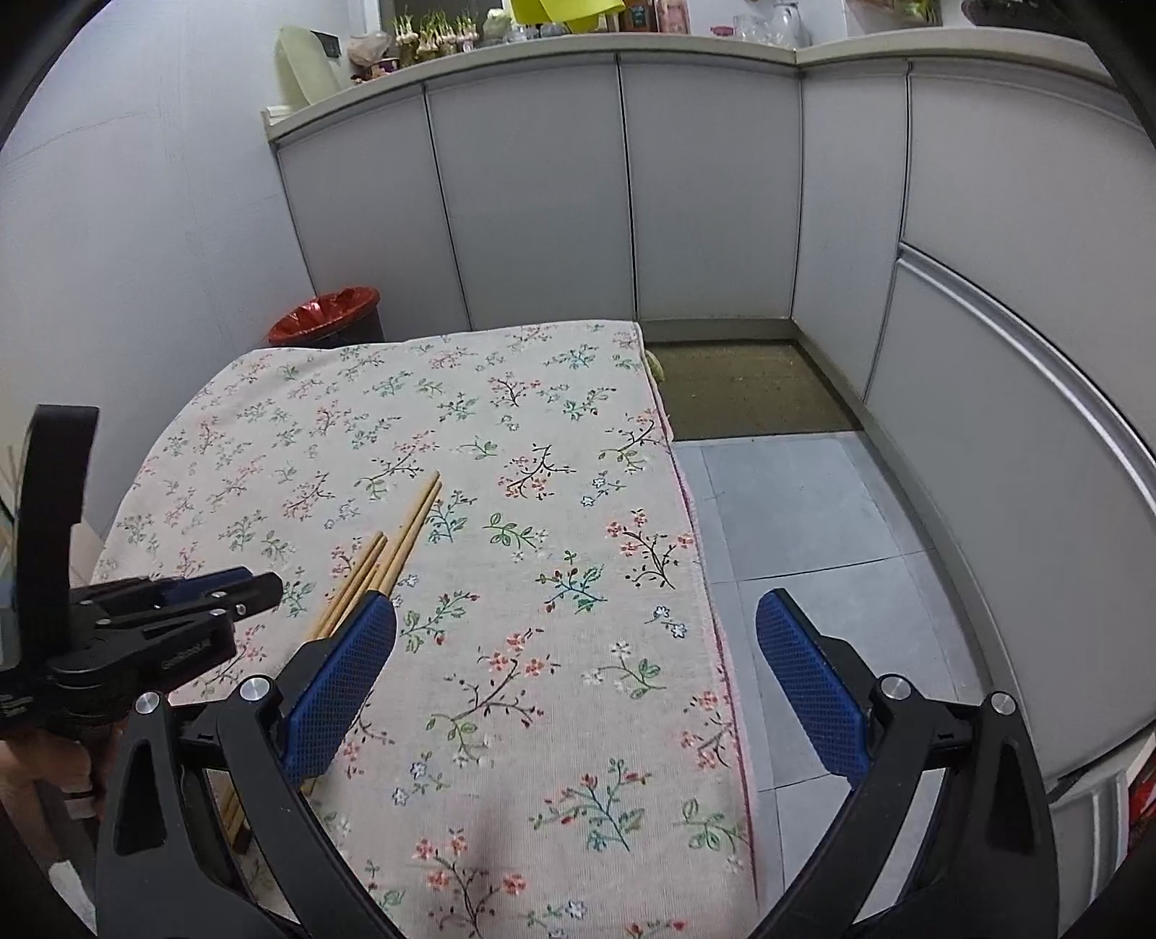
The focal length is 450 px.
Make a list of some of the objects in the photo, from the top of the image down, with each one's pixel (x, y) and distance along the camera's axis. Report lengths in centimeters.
- grey kitchen cabinet: [714, 150]; 72.5 cm
- grey kitchen cabinet: [532, 160]; 75.5 cm
- grey kitchen cabinet: [363, 192]; 77.1 cm
- grey kitchen cabinet: [865, 300]; 64.5 cm
- red trash bin: [348, 316]; 73.5 cm
- wooden chopstick: [333, 612]; 24.4 cm
- floral tablecloth: [549, 742]; 18.4 cm

